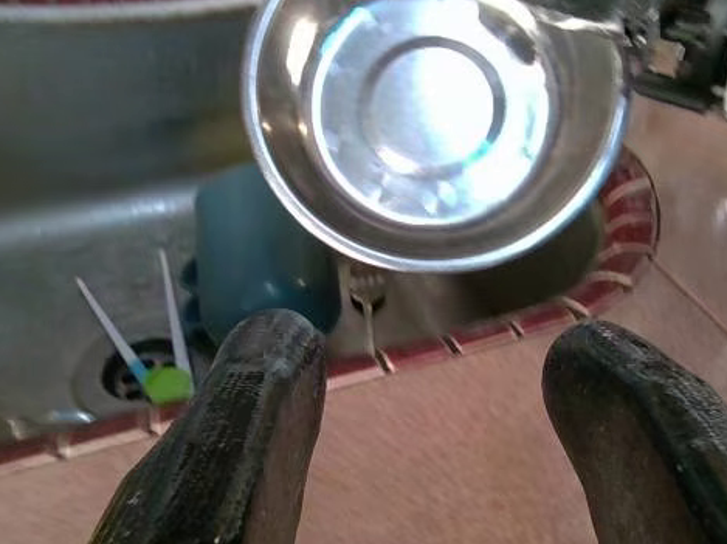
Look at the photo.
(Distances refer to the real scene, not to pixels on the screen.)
From pixel (143, 470), how far is pixel (462, 99)? Tell me briefly.
Answer: The straight-line distance between pixel (143, 470) and pixel (462, 99) is 22.9 centimetres.
Taking 44 centimetres as the threshold, is the bowl at (434, 96) beyond it from the camera?
Answer: no
Is pixel (451, 363) nearer the camera than pixel (664, 372), or is it the reverse? Tell me briefly.
Answer: Depth-wise, of pixel (451, 363) and pixel (664, 372), the nearer is pixel (664, 372).
What distance separates pixel (710, 476) from the camera? Tell me briefly.
Answer: In camera coordinates, pixel (710, 476) has a depth of 6.0 centimetres.
What's the range from the camera to pixel (462, 99)? Tell me briefly.
Answer: From the lens, pixel (462, 99) is about 26.4 centimetres away.
